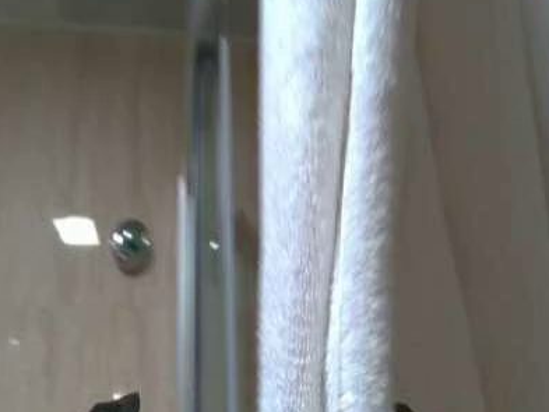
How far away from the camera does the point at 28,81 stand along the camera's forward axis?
108.9cm

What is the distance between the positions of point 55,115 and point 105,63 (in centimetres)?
16.4

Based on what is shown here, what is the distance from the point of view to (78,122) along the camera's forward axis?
42.52 inches

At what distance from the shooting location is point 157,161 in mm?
1085

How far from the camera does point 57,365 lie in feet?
2.93

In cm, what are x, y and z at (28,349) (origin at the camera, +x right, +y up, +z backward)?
(-51.8, -22.6, -89.1)

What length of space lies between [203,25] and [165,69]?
0.47 metres

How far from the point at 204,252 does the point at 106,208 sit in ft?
1.60

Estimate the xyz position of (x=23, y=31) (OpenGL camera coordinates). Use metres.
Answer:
(-0.651, 0.339, -1.137)

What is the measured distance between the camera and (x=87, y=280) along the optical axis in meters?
0.96

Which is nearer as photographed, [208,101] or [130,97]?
[208,101]

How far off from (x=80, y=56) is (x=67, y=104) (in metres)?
0.11

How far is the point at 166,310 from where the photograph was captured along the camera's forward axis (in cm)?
97.3

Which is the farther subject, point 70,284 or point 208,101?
point 70,284

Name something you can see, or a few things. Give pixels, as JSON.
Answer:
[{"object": "hanging towel", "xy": [326, 182]}]

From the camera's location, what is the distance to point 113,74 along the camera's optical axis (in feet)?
3.75

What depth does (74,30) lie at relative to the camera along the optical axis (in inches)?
45.53
